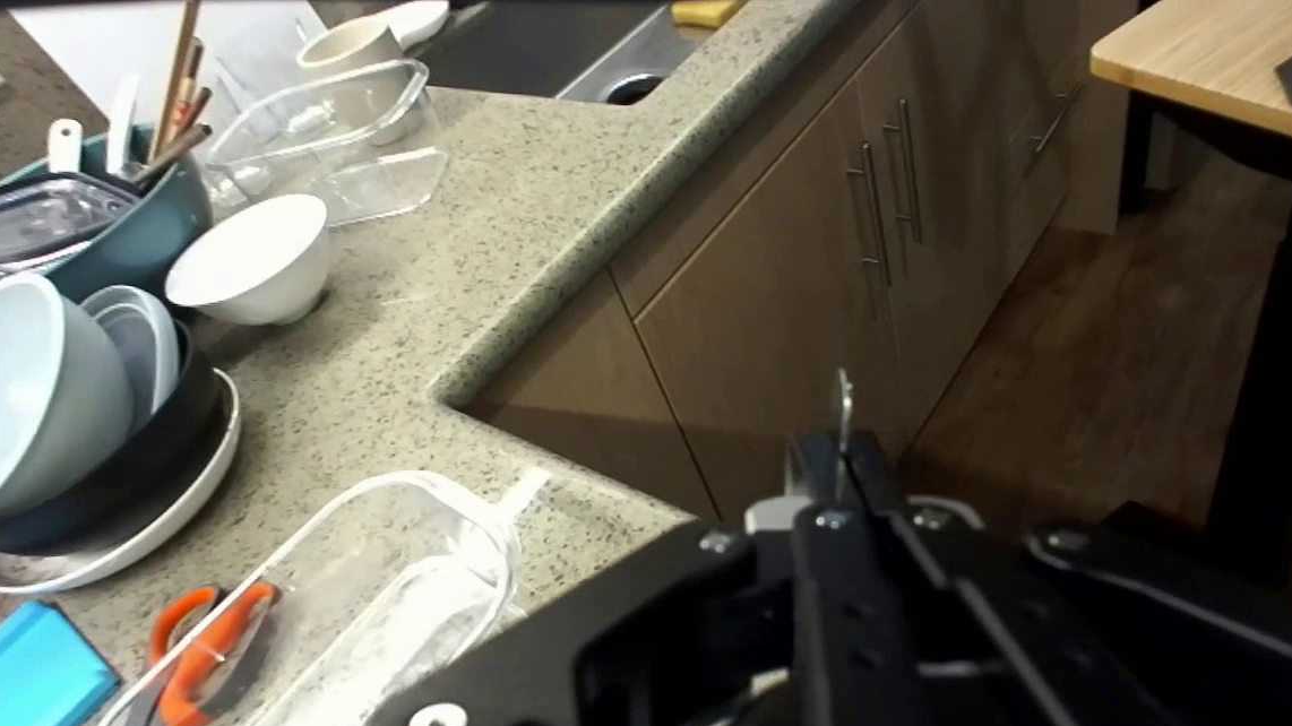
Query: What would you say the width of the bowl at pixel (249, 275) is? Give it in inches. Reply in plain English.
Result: The width of the bowl at pixel (249, 275) is 4.6 inches.
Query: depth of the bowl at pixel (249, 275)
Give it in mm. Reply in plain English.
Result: The bowl at pixel (249, 275) lies at roughly 603 millimetres from the camera.
